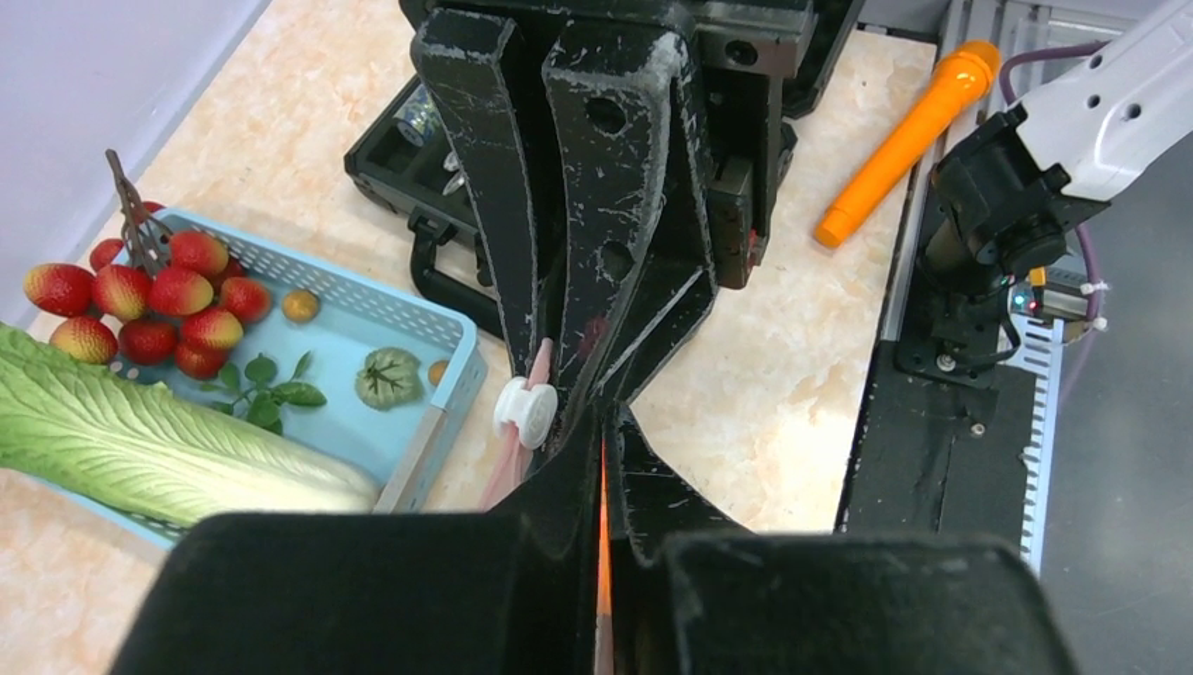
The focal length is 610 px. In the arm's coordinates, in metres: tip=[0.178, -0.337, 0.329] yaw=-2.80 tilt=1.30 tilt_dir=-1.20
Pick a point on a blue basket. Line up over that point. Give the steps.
Blue basket: pixel (379, 446)
Spot straight below the gripper: (649, 545)
Gap right in the image ≈ -0.209 m
Gap up in the image ≈ 0.074 m
Image right, in the arm's axes = (cos(yaw), sin(yaw)) = (cos(-2.80), sin(-2.80)) = (-0.942, -0.335)
Image up, in the arm's axes = (-sin(yaw), cos(yaw)) = (0.335, -0.942)
Move = gap right * image right + gap up * image up = -0.209 * (-0.942, -0.335) + 0.074 * (0.335, -0.942) = (0.222, 0.000) m
New position = tip + move = (0.178, -0.337) + (0.222, 0.000) = (0.400, -0.337) m
Distance to move = sqrt(0.222^2 + 0.000^2) = 0.222 m
Already lined up (within 0.02 m)? 0.222 >= 0.02, so no
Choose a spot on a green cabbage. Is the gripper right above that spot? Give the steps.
Green cabbage: pixel (101, 435)
Spot straight below the gripper: (649, 545)
Gap right in the image ≈ -0.328 m
Gap up in the image ≈ 0.053 m
Image right, in the arm's axes = (cos(yaw), sin(yaw)) = (cos(-2.80), sin(-2.80)) = (-0.942, -0.335)
Image up, in the arm's axes = (-sin(yaw), cos(yaw)) = (0.335, -0.942)
Move = gap right * image right + gap up * image up = -0.328 * (-0.942, -0.335) + 0.053 * (0.335, -0.942) = (0.327, 0.060) m
New position = tip + move = (0.178, -0.337) + (0.327, 0.060) = (0.505, -0.277) m
Distance to move = sqrt(0.327^2 + 0.060^2) = 0.332 m
Lined up (within 0.02 m)? 0.332 >= 0.02, so no
